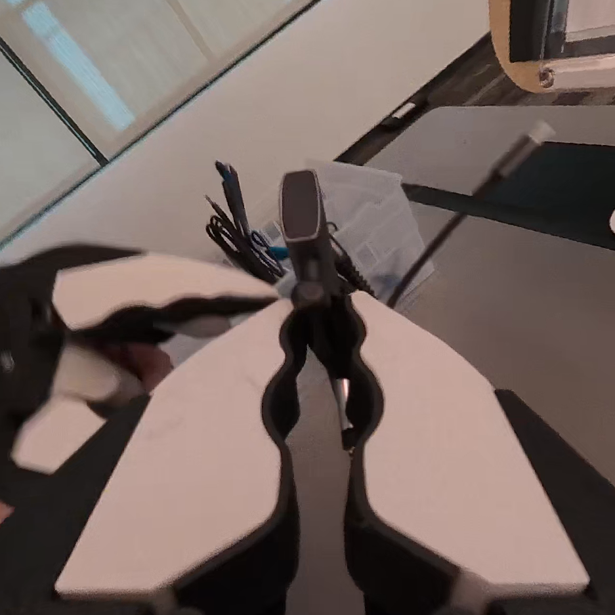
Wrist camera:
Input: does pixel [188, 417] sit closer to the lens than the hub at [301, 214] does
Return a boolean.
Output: true
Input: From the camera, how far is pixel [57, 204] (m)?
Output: About 2.73 meters.
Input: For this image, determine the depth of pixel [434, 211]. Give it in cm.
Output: 58 centimeters or so.
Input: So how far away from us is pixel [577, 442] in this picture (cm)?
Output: The camera is 30 centimeters from pixel [577, 442].
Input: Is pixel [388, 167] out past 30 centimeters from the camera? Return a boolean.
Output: true
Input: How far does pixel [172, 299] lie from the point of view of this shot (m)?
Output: That's 0.20 meters.
